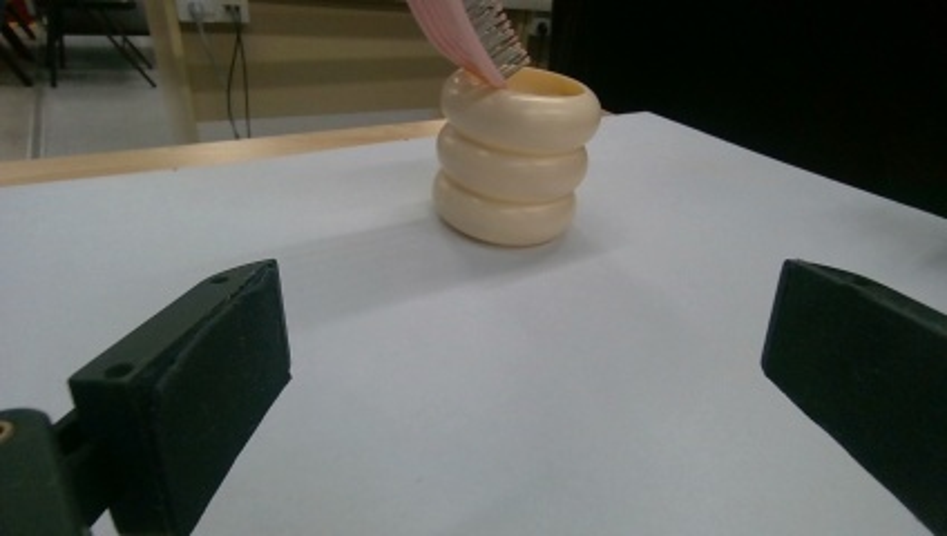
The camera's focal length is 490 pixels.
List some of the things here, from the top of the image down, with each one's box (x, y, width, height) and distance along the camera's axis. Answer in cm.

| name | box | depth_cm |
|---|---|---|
| pink hairbrush | [409, 0, 120, 87] | 24.7 |
| black chair | [549, 0, 398, 217] | 89.7 |
| white power socket | [527, 13, 25, 25] | 179.4 |

